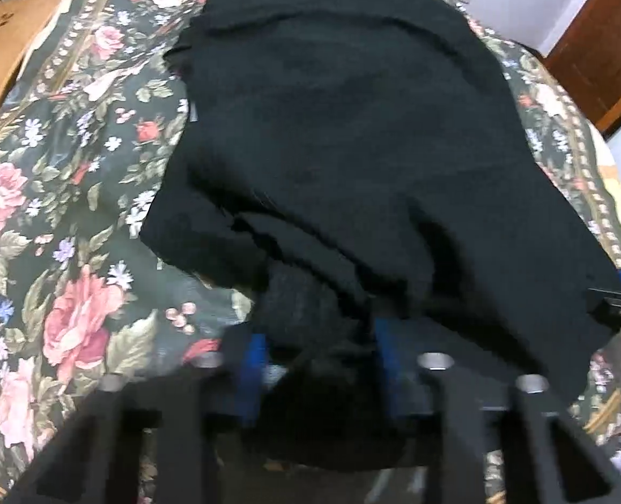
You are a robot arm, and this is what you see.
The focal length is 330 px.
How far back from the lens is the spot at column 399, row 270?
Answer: Looks like 5.1 inches.
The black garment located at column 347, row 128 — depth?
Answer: Close to 6.5 inches.
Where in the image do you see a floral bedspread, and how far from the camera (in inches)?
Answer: column 52, row 214, 7.2 inches
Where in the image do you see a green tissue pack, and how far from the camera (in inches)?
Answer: There isn't a green tissue pack in this view.
